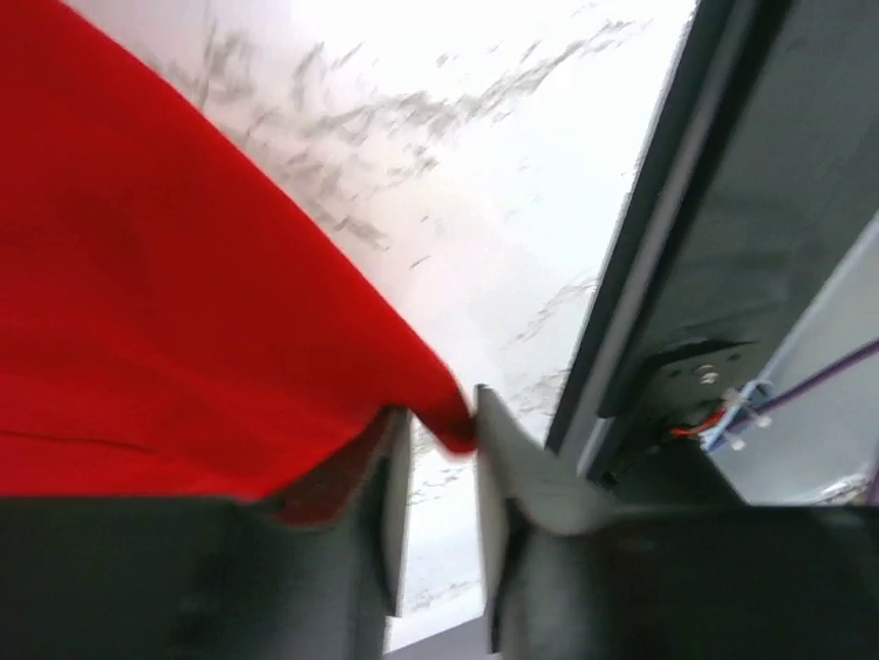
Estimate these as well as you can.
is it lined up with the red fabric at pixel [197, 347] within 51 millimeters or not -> No.
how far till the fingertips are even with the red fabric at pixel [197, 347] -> Around 1.6 centimeters forward.
